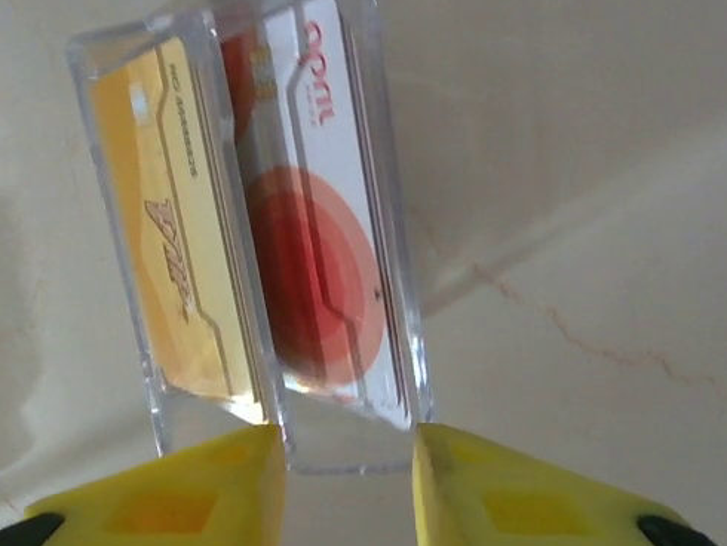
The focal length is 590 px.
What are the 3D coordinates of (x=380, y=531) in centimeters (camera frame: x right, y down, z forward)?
(0.6, 8.7, 20.1)

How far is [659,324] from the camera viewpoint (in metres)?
0.186

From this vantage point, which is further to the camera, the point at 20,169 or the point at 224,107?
the point at 20,169

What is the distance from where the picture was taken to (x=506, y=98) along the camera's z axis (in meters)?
0.169

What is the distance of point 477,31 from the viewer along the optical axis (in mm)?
164

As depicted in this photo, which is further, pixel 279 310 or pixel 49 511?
pixel 279 310

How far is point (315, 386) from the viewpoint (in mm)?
141

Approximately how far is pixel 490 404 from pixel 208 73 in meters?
0.132

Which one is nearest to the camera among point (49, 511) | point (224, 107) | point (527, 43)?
point (49, 511)

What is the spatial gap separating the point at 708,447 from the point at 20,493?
0.752 feet

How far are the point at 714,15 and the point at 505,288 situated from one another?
9.8 cm

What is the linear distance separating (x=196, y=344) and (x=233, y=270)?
32mm

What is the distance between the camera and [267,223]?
13.4 cm

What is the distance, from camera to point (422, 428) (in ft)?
0.295

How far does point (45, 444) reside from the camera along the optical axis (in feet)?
0.625

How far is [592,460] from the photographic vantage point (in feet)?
0.644

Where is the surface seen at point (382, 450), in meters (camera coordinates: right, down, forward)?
(0.006, 0.058, 0.193)

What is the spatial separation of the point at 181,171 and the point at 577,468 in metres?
0.157

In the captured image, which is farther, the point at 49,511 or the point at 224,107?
the point at 224,107

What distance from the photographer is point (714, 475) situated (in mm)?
199

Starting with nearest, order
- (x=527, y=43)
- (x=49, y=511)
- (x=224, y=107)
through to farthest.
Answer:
(x=49, y=511), (x=224, y=107), (x=527, y=43)

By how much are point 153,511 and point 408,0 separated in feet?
0.474

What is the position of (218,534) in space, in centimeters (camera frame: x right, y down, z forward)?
(-1.5, 2.7, 6.1)
